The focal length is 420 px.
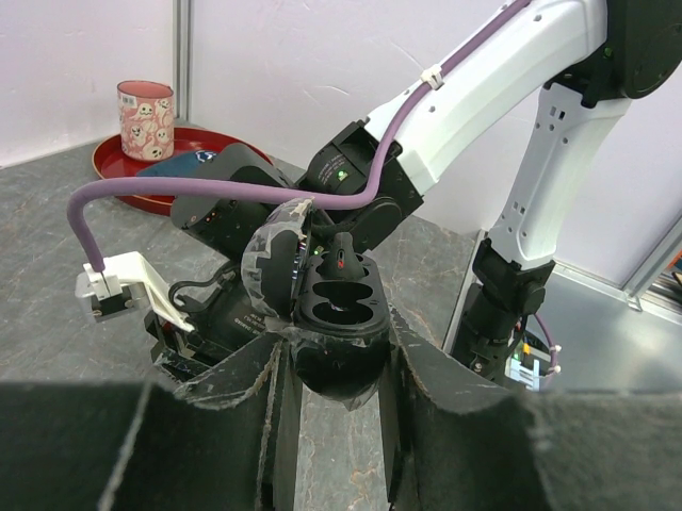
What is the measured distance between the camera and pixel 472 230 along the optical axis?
84.6 centimetres

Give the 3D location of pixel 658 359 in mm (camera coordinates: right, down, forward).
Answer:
(480, 158, 637)

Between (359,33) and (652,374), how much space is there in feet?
2.40

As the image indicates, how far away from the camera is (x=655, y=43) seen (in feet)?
0.99

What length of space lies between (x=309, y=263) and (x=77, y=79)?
0.81 m

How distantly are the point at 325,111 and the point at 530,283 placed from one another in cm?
54.7

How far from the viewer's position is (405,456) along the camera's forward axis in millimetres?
71

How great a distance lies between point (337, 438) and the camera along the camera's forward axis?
0.41 meters

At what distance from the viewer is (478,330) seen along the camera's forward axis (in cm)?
54.9

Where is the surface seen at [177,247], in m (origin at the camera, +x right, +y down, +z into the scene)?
(-0.237, -0.014, 0.580)

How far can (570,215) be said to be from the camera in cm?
75.4

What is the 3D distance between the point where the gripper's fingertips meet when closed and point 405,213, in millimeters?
181

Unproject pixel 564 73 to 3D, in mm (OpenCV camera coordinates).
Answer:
(185, -156, 351)

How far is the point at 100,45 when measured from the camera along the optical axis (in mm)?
735

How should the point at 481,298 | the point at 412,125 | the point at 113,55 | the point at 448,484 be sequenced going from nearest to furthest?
the point at 448,484 < the point at 412,125 < the point at 481,298 < the point at 113,55

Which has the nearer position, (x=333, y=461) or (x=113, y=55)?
(x=333, y=461)

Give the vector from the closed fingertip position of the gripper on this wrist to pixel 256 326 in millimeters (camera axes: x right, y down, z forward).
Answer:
(-65, 32, 159)

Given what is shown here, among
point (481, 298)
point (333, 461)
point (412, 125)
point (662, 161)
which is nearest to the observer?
point (412, 125)

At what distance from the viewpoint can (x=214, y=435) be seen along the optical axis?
0.05m

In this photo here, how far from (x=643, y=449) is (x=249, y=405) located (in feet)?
0.16

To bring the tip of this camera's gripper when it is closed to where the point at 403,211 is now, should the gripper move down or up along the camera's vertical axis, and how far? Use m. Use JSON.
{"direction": "up", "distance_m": 0.053}

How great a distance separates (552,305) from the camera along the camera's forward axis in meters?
0.69

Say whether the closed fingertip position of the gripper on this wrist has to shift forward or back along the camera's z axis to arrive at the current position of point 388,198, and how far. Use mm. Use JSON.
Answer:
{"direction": "forward", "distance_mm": 145}

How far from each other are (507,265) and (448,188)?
367 mm

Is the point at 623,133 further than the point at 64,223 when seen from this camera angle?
Yes

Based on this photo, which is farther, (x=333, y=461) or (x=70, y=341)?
(x=70, y=341)

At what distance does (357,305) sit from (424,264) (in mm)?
594
